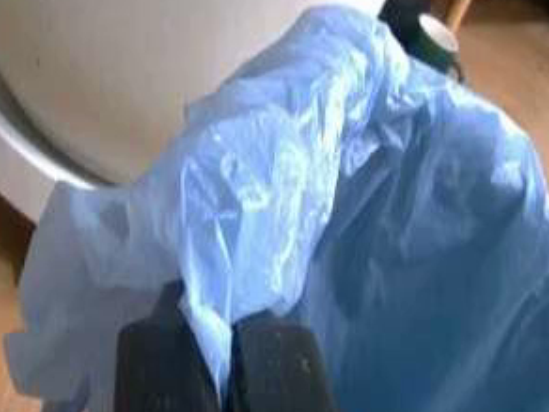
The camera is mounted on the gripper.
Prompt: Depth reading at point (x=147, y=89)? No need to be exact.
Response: Roughly 45 cm

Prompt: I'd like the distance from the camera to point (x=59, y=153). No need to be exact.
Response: Roughly 51 cm

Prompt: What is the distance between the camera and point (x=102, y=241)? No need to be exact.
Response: Roughly 12 cm

